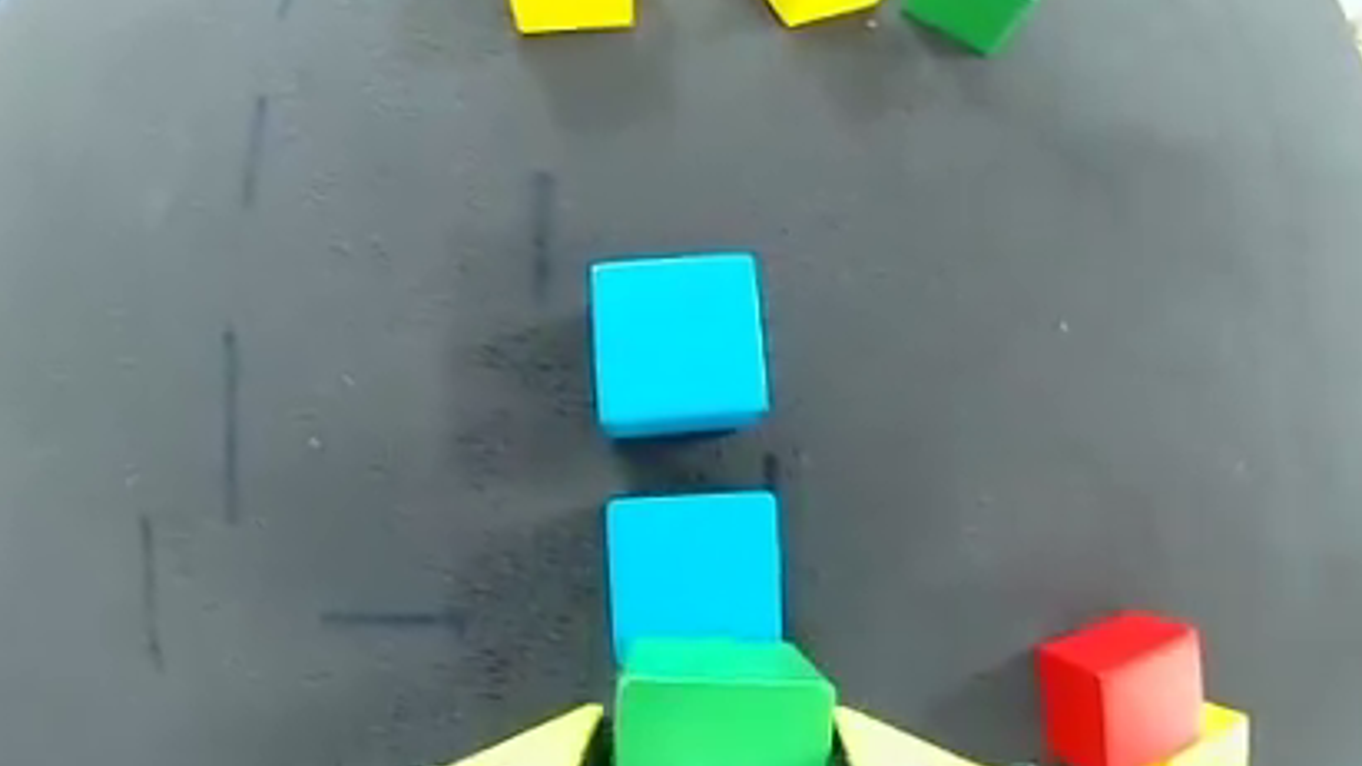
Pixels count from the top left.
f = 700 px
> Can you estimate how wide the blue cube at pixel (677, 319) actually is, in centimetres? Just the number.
3.0
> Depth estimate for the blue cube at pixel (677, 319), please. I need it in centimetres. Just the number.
12.4
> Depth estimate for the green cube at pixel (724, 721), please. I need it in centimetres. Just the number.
9.0
